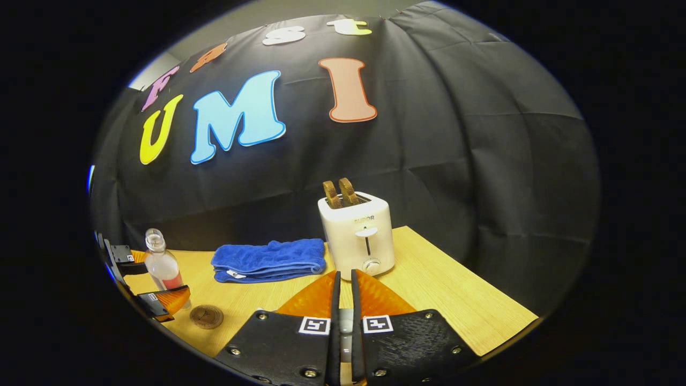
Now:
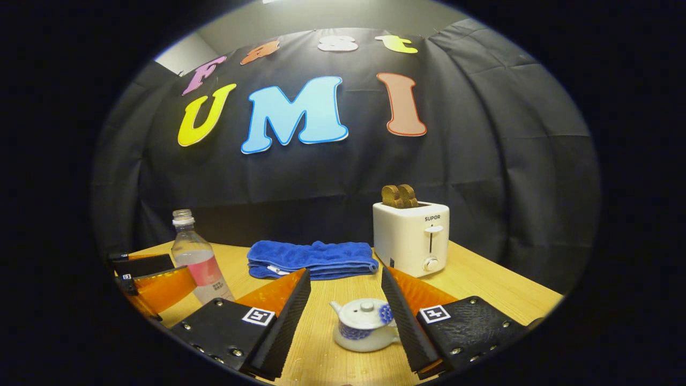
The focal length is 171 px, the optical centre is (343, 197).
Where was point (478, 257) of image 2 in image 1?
[437, 251]
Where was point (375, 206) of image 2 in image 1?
[319, 202]
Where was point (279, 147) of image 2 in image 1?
[223, 153]
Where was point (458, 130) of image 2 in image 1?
[414, 110]
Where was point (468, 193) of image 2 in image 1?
[428, 177]
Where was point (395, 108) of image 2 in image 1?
[339, 93]
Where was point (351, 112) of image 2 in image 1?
[291, 105]
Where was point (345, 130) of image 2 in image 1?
[283, 126]
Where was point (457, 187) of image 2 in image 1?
[415, 171]
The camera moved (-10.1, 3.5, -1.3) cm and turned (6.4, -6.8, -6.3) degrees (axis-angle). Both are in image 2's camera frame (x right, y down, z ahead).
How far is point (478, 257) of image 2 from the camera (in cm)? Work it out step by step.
Match in image 1: (437, 251)
Lens distortion: too large to triangulate
Estimated depth ≈ 31.6 cm
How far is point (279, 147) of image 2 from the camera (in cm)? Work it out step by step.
Match in image 1: (223, 153)
Lens distortion: too large to triangulate
Estimated depth ≈ 48.9 cm
